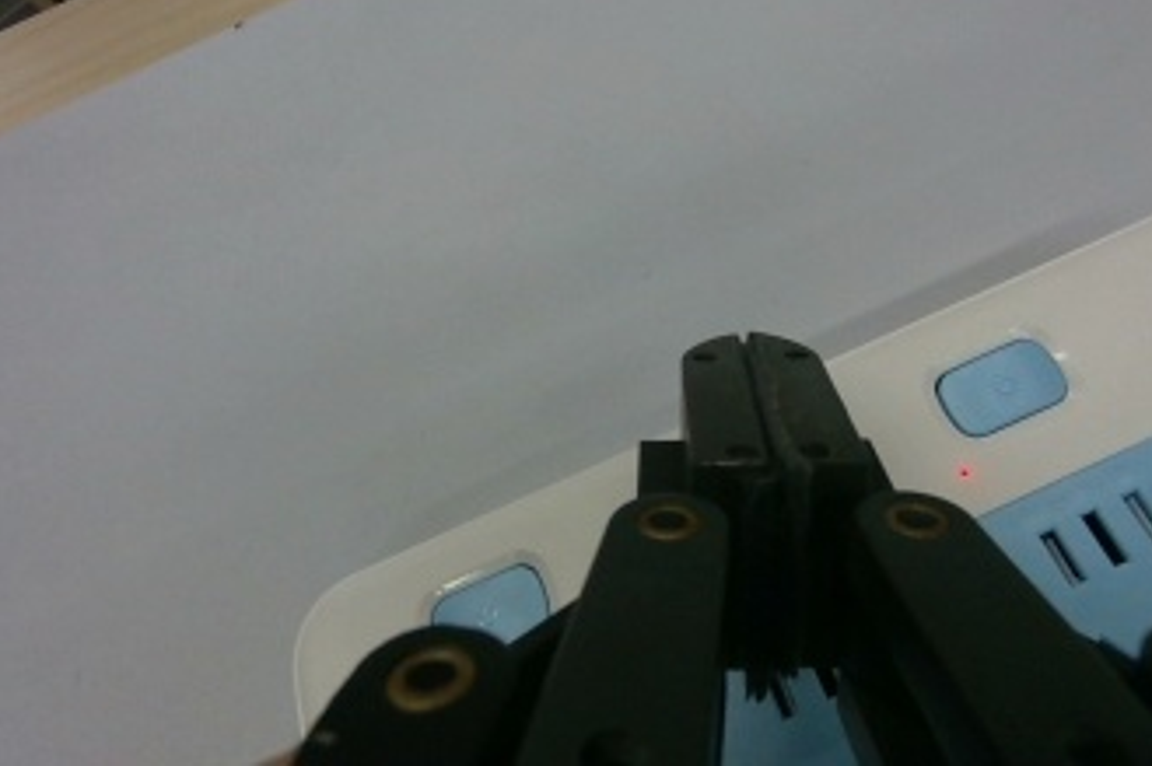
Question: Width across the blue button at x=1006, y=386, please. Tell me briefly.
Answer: Roughly 1.1 centimeters.

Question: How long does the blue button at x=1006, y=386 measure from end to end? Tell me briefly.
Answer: Probably 1.9 centimeters.

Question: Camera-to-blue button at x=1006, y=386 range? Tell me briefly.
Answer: Its depth is about 11.4 centimeters.

